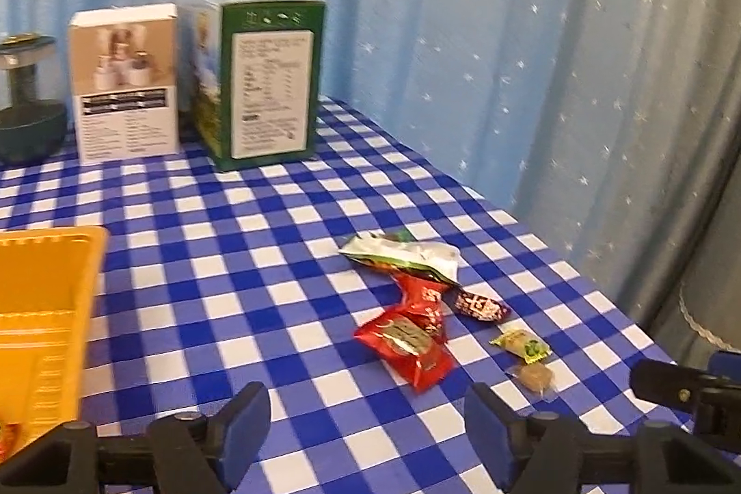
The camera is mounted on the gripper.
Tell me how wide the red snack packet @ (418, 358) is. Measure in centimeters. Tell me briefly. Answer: The estimated width of the red snack packet @ (418, 358) is 3.4 cm.
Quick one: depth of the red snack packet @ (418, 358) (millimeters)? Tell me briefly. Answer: In this image, the depth of the red snack packet @ (418, 358) is roughly 355 mm.
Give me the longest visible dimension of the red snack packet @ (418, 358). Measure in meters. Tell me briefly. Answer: Judging from the image, the red snack packet @ (418, 358) is about 0.067 m long.
